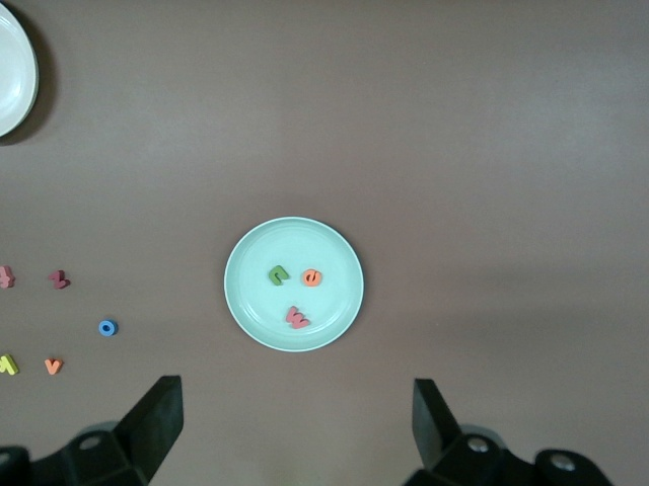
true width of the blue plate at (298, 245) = 200 mm
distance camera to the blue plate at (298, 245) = 570 mm
